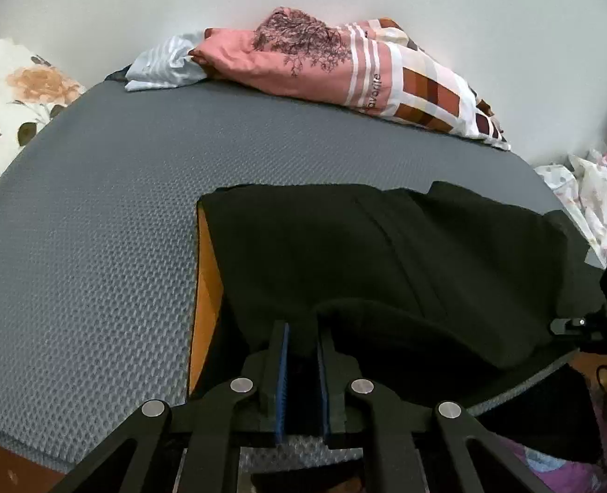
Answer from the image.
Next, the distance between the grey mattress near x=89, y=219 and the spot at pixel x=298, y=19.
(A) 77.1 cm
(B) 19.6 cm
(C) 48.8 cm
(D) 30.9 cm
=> C
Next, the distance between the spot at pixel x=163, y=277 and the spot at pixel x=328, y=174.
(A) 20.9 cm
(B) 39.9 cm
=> A
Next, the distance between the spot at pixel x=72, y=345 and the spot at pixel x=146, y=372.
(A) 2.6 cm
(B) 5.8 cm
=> B
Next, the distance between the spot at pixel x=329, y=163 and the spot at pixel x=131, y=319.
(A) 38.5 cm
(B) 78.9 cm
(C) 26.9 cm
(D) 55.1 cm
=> C
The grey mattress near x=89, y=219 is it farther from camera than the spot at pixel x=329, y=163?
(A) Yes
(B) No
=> B
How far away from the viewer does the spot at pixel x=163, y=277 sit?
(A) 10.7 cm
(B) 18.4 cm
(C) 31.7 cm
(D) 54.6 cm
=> B
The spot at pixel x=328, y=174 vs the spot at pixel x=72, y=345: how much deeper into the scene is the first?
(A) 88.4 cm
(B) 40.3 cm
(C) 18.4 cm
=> C
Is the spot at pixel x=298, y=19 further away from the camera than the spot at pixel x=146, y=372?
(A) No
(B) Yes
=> B
